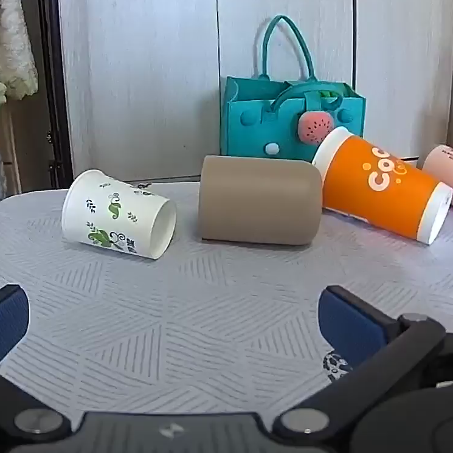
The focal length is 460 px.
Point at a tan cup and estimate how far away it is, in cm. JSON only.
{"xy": [255, 201], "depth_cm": 37.3}
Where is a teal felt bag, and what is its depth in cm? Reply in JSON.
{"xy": [262, 110], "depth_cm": 84.9}
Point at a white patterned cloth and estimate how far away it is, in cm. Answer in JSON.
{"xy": [205, 328], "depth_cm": 29.6}
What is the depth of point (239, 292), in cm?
33.3
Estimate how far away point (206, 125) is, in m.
1.054
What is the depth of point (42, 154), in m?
1.314
